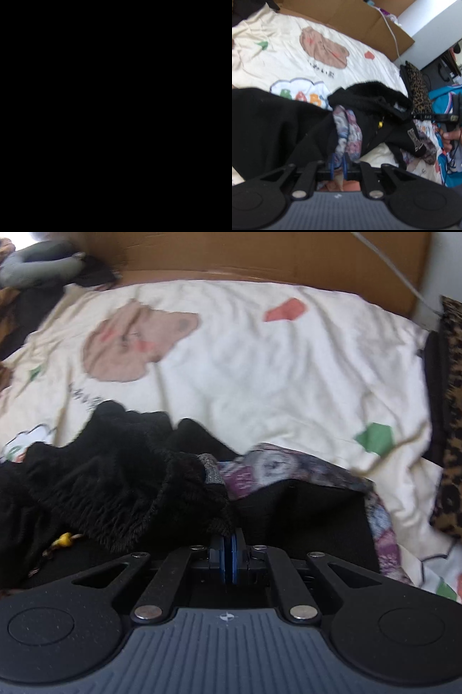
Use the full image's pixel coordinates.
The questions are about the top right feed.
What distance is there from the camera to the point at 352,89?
28.6 cm

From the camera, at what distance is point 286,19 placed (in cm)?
37.6

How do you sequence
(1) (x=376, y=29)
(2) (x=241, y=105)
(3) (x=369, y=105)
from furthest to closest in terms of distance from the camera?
(1) (x=376, y=29) → (3) (x=369, y=105) → (2) (x=241, y=105)

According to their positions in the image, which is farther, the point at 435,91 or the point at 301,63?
the point at 435,91

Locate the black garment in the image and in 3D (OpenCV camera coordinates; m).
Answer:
(268,124), at (-0.120, 0.012, 0.175)

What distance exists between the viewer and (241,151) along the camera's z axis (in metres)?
0.147

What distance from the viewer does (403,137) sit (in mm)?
348

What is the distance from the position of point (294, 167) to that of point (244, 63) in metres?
0.292

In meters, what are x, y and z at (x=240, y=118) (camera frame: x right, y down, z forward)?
(-0.175, 0.002, 0.163)

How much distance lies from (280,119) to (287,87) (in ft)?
0.371

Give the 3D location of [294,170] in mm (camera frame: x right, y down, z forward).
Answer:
(-38, 39, 82)

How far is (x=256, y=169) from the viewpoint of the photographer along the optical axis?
5.91 inches

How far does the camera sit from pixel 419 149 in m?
0.386

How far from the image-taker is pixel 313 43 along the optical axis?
0.377 meters

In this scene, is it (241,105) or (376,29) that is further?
(376,29)

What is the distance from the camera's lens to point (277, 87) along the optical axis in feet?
0.808

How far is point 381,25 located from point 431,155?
63.2 cm

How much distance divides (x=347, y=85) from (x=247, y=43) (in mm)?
321
